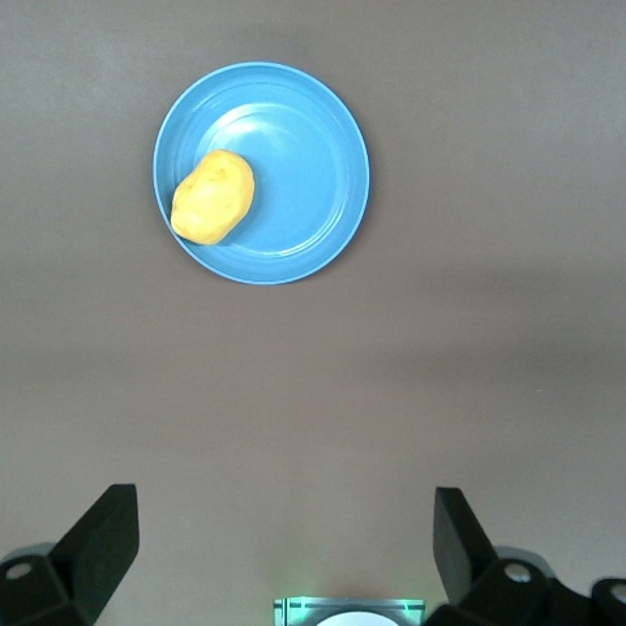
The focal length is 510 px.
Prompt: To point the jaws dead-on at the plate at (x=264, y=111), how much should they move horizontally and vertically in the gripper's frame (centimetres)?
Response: 4.2 centimeters to the left; 21.2 centimeters up.

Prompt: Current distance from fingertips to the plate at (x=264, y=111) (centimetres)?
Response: 39.5 centimeters.

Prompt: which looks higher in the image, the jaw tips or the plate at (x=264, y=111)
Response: The plate at (x=264, y=111).

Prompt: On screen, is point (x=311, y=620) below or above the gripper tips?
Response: Below.

